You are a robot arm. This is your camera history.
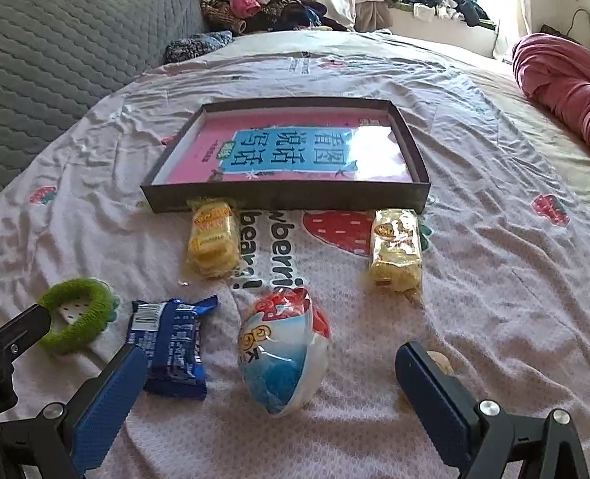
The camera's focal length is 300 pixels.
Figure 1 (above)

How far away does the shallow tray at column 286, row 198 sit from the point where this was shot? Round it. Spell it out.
twenty-nine centimetres
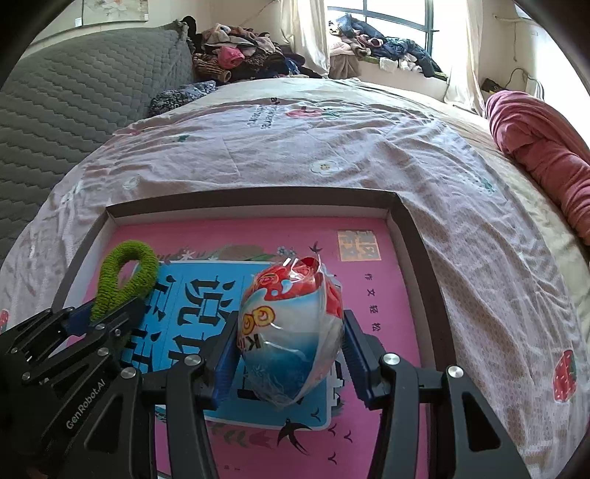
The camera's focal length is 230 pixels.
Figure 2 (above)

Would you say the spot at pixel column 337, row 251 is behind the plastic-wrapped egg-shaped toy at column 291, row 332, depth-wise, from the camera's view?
yep
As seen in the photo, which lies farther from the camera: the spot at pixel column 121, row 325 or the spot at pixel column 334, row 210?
the spot at pixel column 334, row 210
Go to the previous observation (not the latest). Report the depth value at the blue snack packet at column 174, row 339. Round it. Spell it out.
seventeen centimetres
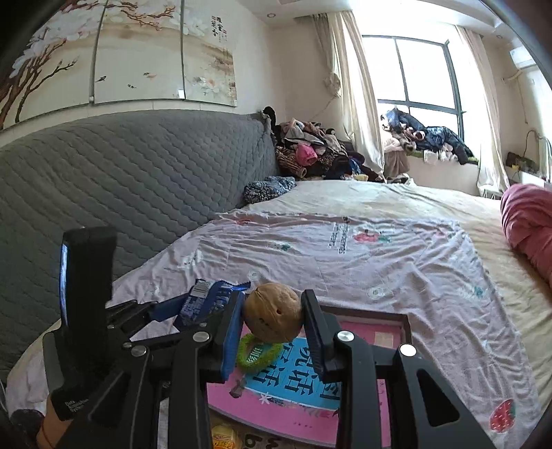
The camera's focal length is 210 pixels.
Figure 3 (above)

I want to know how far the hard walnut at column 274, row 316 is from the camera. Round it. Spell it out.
ten centimetres
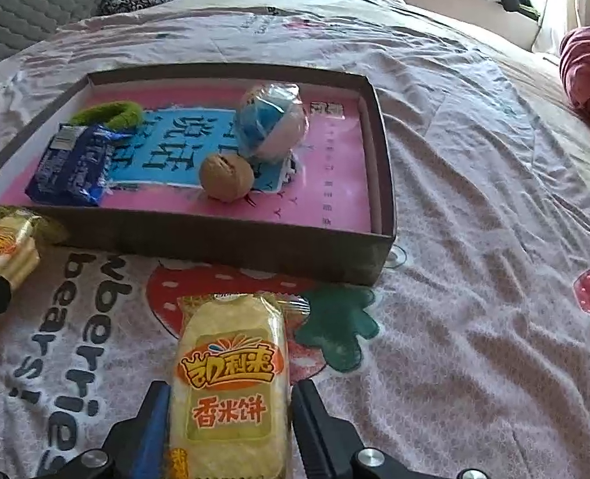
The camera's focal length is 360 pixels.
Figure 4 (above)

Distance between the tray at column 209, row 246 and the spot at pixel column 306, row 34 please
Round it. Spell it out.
forty-eight centimetres
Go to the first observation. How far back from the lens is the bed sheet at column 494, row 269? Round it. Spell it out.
twenty-two centimetres
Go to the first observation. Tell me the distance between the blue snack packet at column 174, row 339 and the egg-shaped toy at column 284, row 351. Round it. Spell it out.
nine centimetres
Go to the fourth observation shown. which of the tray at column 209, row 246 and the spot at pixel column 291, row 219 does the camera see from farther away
the spot at pixel column 291, row 219
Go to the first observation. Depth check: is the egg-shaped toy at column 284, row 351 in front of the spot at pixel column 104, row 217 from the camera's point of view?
yep
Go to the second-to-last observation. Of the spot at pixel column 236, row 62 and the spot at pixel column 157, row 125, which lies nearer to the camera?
the spot at pixel column 157, row 125
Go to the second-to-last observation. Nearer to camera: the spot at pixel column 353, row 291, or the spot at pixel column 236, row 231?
the spot at pixel column 353, row 291
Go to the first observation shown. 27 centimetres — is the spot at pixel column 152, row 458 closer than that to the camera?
yep
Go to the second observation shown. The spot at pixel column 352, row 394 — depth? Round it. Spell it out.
eleven centimetres
